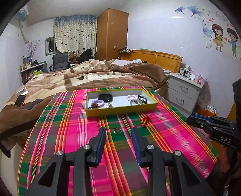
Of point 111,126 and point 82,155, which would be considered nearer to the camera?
point 82,155

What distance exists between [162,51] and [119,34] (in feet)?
3.88

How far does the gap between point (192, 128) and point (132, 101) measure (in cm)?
28.4

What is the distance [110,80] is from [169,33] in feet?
4.42

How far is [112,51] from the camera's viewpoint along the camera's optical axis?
1.93m

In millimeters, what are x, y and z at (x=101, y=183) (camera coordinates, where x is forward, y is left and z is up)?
(130, 34, -152)

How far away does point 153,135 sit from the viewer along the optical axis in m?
0.25

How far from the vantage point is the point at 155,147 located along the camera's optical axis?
75 mm

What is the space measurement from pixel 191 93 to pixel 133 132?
968mm

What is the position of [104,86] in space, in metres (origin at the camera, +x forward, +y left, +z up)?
(0.728, 0.117, 0.149)

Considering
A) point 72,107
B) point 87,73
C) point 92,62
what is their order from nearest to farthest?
point 72,107 → point 87,73 → point 92,62

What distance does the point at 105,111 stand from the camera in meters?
0.31

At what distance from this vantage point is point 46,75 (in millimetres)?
1068

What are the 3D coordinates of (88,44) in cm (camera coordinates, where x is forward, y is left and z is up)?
(217.8, 89.8, 178.9)

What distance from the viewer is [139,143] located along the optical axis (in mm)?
86

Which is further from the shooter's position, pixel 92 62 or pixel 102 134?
pixel 92 62

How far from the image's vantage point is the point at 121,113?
0.33 meters

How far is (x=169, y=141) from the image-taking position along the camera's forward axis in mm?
227

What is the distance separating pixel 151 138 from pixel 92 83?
68.4 centimetres

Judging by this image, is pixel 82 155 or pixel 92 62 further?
pixel 92 62

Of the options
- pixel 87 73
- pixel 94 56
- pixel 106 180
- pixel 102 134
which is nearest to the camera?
pixel 102 134

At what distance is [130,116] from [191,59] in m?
1.36

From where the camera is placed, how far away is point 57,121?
0.870 feet
